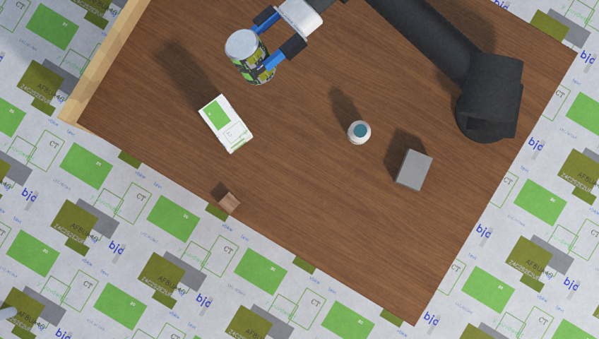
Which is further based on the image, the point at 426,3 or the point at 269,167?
the point at 269,167

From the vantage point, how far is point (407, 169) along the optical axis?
332.0cm

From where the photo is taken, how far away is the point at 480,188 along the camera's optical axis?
3.389 m

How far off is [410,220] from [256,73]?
0.584 metres

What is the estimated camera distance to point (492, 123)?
3183 mm

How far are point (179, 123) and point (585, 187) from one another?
1343 mm

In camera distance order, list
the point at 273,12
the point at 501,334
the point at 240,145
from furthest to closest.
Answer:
1. the point at 501,334
2. the point at 240,145
3. the point at 273,12

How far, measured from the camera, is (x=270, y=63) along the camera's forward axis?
301.3 centimetres

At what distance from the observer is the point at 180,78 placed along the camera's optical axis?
3.395 m

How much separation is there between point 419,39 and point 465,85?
14.3 cm

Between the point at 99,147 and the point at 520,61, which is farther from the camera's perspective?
the point at 99,147

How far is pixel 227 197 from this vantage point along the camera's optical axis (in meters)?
3.349

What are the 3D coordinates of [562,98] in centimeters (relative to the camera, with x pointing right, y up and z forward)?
(74.3, 20.0, 418.1)

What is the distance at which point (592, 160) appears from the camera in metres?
4.175

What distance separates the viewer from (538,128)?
417.8 centimetres

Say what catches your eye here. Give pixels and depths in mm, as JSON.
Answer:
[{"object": "box", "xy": [225, 123], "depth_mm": 3219}, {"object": "cube", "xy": [229, 203], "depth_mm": 3349}]

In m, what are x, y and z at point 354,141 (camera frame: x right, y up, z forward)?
(0.123, 0.063, 3.320)

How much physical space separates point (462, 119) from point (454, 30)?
1.596 ft
